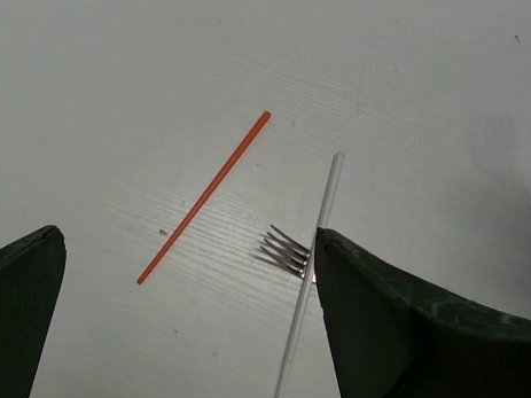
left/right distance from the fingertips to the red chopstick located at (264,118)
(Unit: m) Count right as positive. +0.059
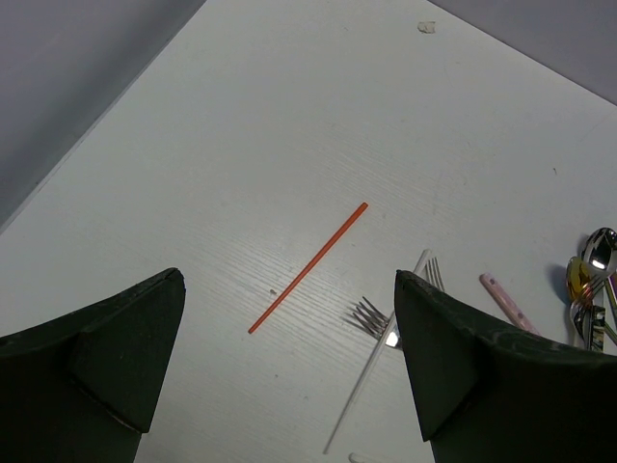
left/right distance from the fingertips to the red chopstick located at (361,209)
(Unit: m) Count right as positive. +0.071
